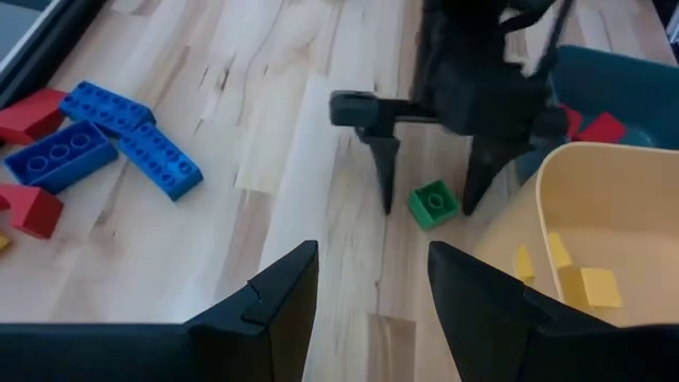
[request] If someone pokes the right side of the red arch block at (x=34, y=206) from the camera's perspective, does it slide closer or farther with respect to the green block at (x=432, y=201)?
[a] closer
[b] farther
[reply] [b] farther
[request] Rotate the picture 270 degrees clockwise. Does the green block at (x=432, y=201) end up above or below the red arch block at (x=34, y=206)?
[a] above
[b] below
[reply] [a] above
